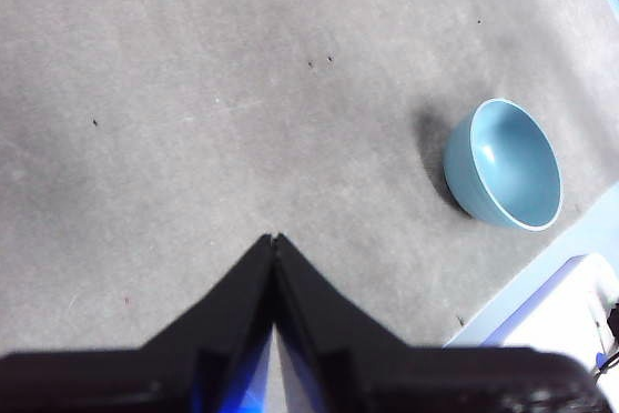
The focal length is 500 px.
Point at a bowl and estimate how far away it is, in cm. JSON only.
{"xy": [508, 165], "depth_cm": 50.0}
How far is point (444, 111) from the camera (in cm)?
50.7
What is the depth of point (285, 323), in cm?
10.2
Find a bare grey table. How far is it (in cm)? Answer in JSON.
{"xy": [132, 128], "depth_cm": 33.1}
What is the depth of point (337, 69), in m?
0.447
